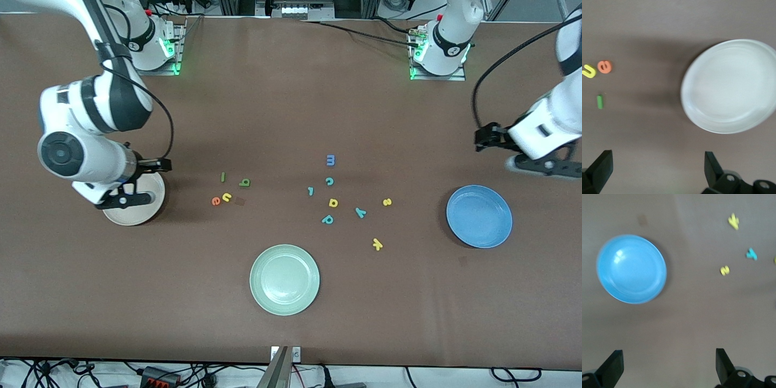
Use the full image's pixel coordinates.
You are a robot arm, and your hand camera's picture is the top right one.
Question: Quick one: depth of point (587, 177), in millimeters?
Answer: about 107 mm

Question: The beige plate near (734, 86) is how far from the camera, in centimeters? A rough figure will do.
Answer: about 33 cm

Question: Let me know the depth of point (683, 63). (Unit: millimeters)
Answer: about 307 mm

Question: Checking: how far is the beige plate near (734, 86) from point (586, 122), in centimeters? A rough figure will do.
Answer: about 34 cm

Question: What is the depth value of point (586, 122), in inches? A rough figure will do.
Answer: about 14 in

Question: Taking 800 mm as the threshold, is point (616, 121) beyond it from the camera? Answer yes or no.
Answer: no

